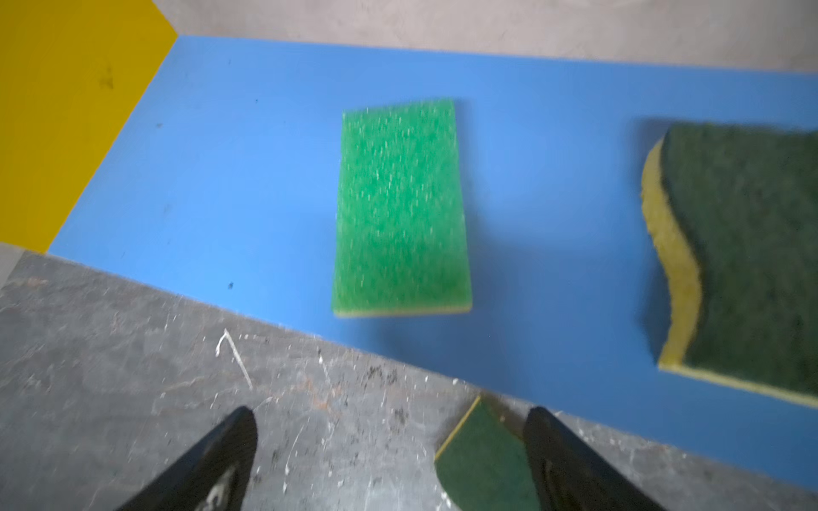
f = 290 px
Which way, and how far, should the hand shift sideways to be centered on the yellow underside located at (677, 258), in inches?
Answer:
Right: 5.4 in.
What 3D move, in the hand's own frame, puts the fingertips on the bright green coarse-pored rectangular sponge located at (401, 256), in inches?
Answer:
Right: 0.3 in / up: 0.8 in / forward: 2.7 in.
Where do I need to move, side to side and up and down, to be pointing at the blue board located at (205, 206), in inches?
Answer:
Left: 4.8 in / up: 1.1 in.
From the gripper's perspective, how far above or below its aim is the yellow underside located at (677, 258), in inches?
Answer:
Up: 1.0 in.
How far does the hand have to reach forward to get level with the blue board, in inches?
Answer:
5.0 in.
